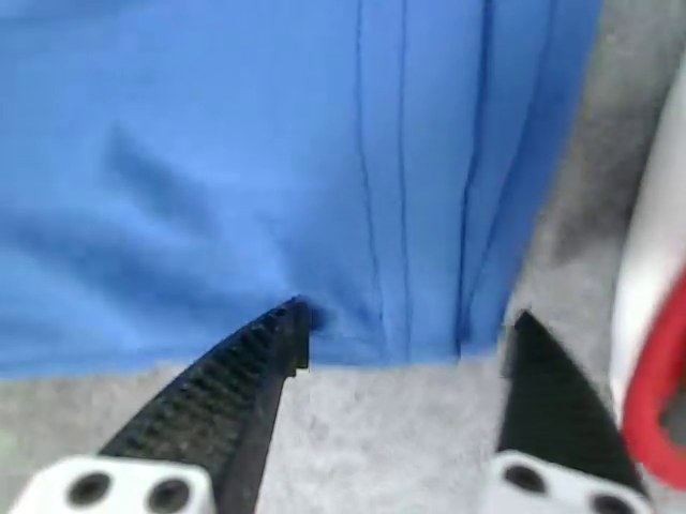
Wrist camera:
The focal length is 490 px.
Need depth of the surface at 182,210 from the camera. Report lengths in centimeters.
~12.9 cm
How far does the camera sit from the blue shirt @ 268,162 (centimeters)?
~11.8 cm
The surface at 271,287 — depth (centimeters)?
~14.4 cm
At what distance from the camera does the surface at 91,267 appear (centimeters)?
~14.1 cm
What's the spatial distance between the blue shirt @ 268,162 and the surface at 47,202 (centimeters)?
~6.2 cm
